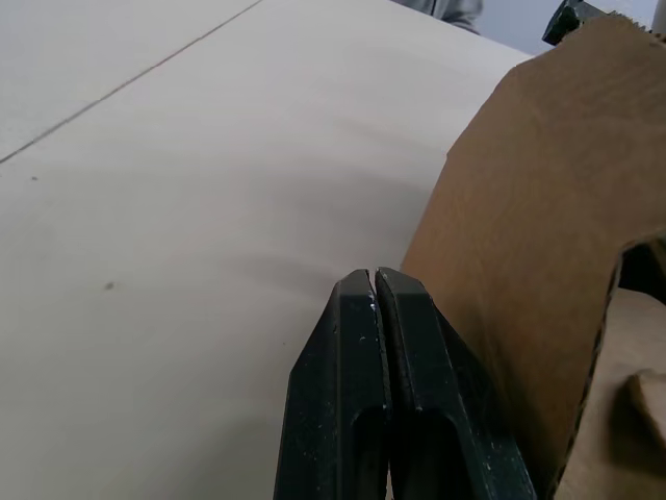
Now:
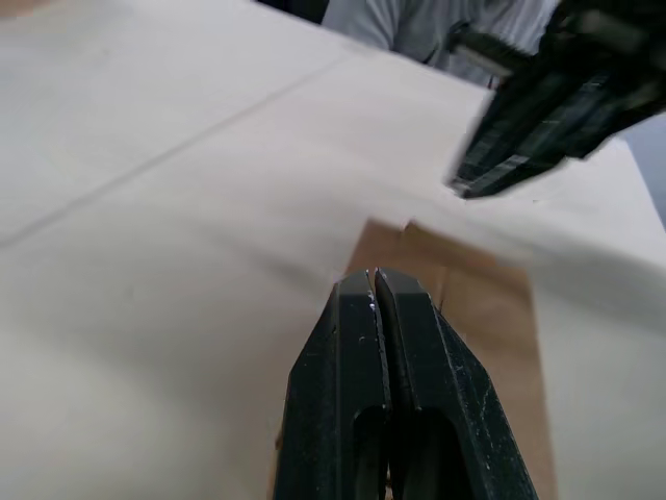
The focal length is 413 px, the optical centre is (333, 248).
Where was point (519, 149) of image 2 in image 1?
moved
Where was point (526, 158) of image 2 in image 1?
moved
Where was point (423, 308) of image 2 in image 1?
on the gripper
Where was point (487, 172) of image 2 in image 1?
moved
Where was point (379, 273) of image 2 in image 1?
on the gripper
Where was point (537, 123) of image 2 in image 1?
moved
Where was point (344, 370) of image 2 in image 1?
on the gripper
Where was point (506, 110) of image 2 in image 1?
moved
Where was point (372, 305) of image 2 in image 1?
on the gripper
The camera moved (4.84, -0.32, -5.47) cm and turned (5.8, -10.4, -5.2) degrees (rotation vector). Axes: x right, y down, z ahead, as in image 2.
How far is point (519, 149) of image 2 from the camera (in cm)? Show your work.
Same point in image 1: it moved, so can't triangulate
Depth ~ 11.7 cm
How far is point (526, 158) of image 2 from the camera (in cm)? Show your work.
Same point in image 1: it moved, so can't triangulate
Depth ~ 11.6 cm
